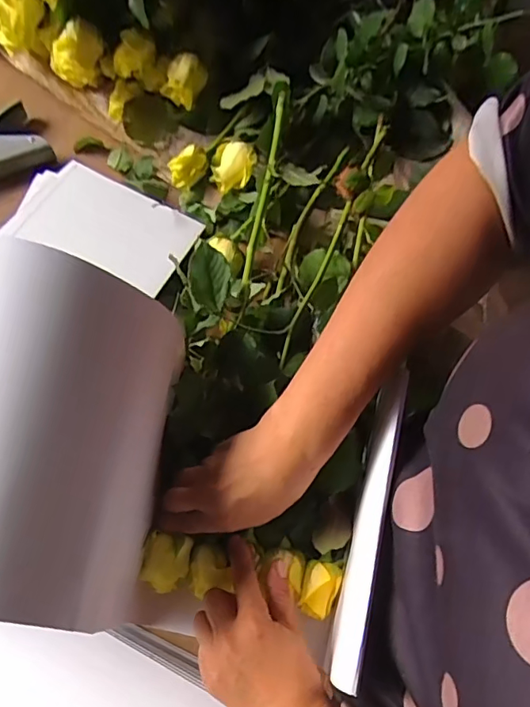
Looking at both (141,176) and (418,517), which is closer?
(418,517)

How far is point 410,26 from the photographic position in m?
0.675

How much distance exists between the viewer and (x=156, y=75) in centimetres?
62.7

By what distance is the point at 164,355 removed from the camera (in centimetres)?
34.8

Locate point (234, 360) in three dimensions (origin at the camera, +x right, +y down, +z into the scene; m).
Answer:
(-0.026, 0.016, 0.410)

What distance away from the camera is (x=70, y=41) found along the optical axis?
23.15 inches

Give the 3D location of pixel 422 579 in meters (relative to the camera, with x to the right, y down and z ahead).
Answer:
(0.081, 0.120, 0.243)

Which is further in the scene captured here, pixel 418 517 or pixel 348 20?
pixel 348 20

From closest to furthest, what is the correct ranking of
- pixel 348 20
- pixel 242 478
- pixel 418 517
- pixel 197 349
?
pixel 418 517
pixel 242 478
pixel 197 349
pixel 348 20

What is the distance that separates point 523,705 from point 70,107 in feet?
2.293

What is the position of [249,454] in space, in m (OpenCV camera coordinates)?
(-0.012, 0.074, 0.330)

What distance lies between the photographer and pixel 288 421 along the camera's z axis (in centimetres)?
32.5

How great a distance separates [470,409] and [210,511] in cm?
17.7

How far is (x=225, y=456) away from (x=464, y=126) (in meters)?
0.500

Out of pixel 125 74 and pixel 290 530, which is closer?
pixel 290 530

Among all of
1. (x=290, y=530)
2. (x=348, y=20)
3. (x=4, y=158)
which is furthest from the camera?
(x=348, y=20)

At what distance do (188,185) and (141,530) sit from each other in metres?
0.392

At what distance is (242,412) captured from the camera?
41.0 centimetres

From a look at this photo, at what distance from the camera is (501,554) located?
7.61 inches

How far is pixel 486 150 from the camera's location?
1.006 feet

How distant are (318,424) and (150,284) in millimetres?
343

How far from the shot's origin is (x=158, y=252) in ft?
1.911

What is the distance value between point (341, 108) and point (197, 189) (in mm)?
171
